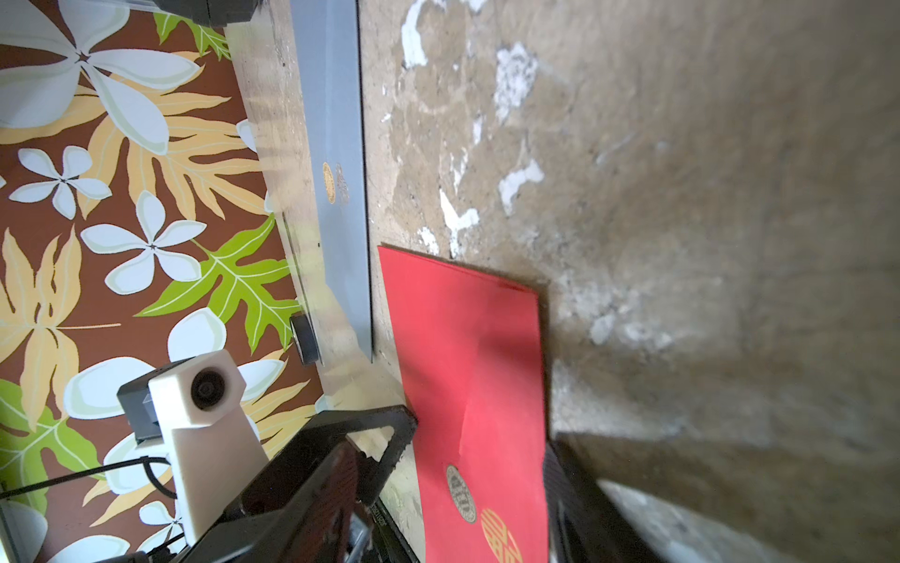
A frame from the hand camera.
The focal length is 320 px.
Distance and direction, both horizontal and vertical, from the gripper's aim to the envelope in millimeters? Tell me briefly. About 5 mm right and 25 mm up.
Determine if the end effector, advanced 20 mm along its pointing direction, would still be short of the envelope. Yes.
